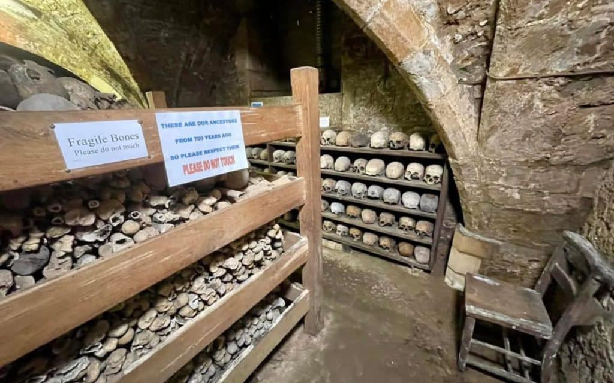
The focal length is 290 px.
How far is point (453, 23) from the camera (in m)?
1.875
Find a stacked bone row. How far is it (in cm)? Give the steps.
Position in the image: (381, 140)
Edges: (321, 137), (440, 143)
Size in pixels = √((440 - 321)² + (143 - 137)²) = 119 px
Real size ≈ 101.5 cm
Distance = focal length · real size / size in pixels = 290 · 101.5 / 119 = 247.4 cm
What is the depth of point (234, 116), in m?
1.201
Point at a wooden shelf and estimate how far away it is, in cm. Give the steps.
Position in the image: (214, 321)
Edges: (122, 382), (306, 251)
Size in pixels = √((306 - 122)² + (382 - 251)²) = 226 px
Real size ≈ 97.5 cm
Distance = focal length · real size / size in pixels = 290 · 97.5 / 226 = 125.1 cm
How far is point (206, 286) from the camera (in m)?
1.382
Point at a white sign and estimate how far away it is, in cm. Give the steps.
Position in the image: (100, 143)
Edges: (58, 143), (144, 140)
Size in pixels = √((144 - 58)² + (143 - 140)²) = 86 px
Real size ≈ 26.5 cm
Distance = focal length · real size / size in pixels = 290 · 26.5 / 86 = 89.4 cm
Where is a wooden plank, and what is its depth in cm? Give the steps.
Position in the image: (312, 188)
Edges: (304, 69), (315, 333)
Size in pixels = √((315 - 304)² + (333 - 69)²) = 264 px
Real size ≈ 145.3 cm
Distance = focal length · real size / size in pixels = 290 · 145.3 / 264 = 159.6 cm
